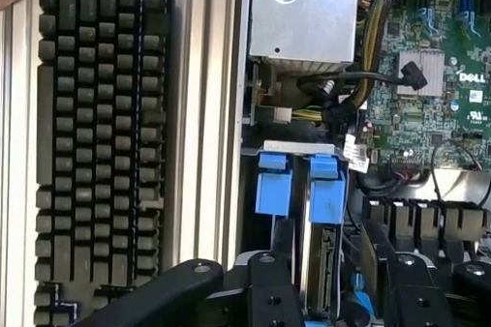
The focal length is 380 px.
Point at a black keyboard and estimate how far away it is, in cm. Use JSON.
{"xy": [104, 47], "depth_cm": 35.5}
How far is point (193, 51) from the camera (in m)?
0.389
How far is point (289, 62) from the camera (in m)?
0.239
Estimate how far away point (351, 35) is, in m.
0.227
